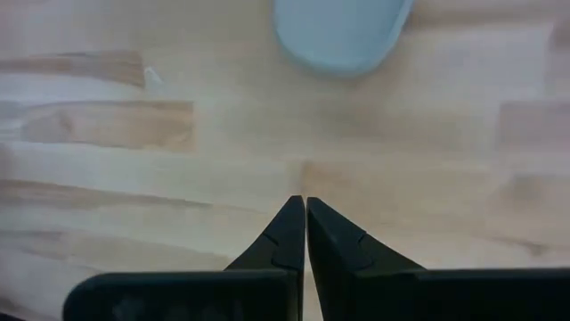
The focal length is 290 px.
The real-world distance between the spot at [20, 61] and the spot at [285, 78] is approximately 29.3 cm.
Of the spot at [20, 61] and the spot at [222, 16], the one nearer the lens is the spot at [222, 16].
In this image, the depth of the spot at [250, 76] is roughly 22.5 cm.
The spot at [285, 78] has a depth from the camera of 21.7 cm.
